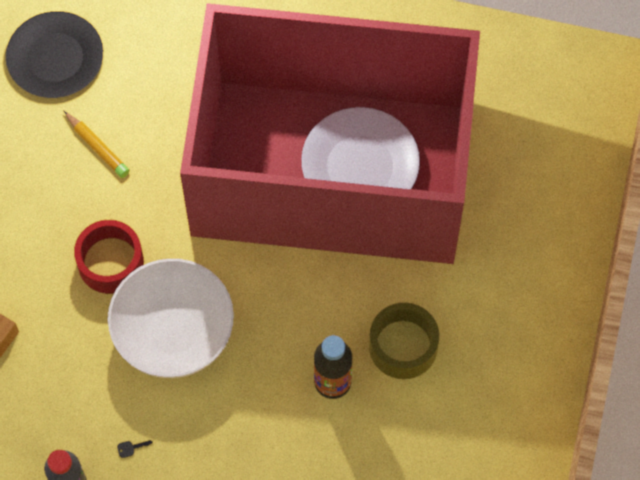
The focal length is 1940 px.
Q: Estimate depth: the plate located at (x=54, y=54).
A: 2.89 metres
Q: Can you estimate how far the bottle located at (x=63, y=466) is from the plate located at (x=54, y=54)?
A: 0.68 metres
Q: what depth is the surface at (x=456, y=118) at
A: 2.85 metres
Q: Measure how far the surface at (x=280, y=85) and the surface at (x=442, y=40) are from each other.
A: 0.30 metres
